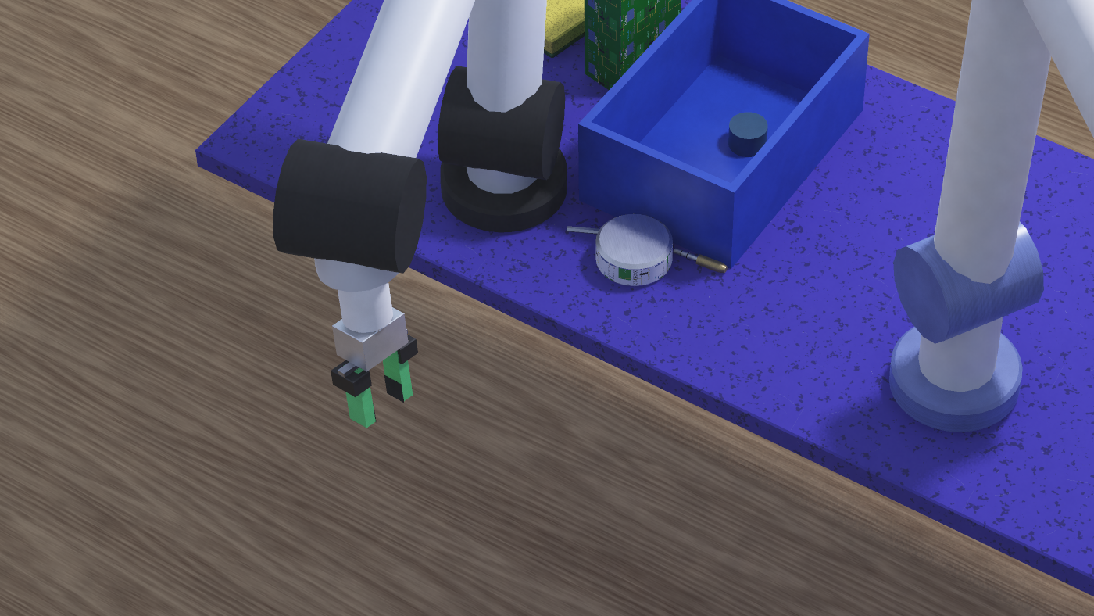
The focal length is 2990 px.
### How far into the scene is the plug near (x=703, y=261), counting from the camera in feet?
10.8 ft

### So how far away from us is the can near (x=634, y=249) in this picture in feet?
10.8 ft

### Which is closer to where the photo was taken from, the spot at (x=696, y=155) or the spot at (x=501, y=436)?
the spot at (x=696, y=155)

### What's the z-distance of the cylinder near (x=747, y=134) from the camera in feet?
11.2 ft

